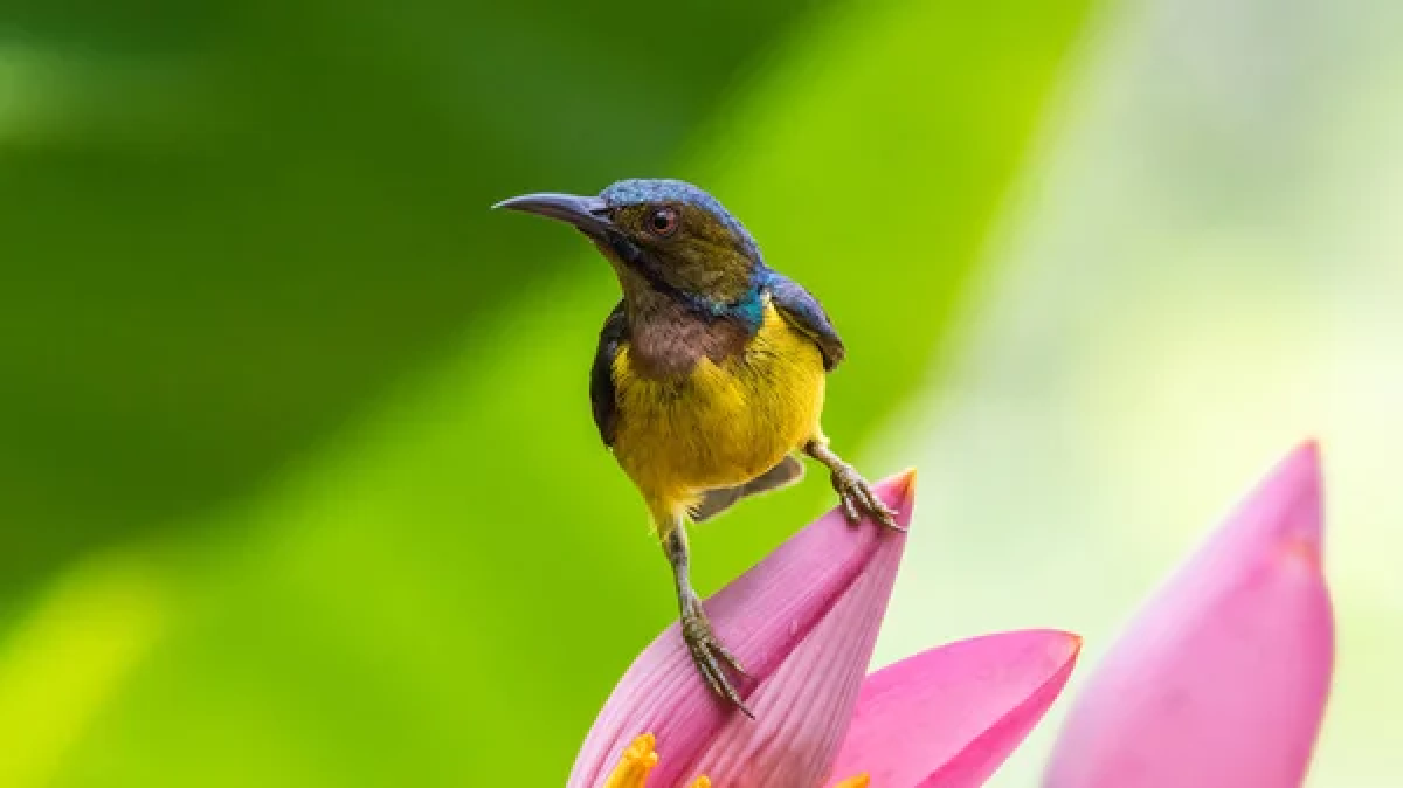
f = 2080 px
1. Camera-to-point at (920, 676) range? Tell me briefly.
Depth: 321 mm.
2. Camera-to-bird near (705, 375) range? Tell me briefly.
Depth: 304 mm.
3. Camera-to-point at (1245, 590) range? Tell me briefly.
Depth: 285 mm.
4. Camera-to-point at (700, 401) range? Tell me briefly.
Depth: 304 mm.
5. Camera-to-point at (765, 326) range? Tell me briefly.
Depth: 311 mm.
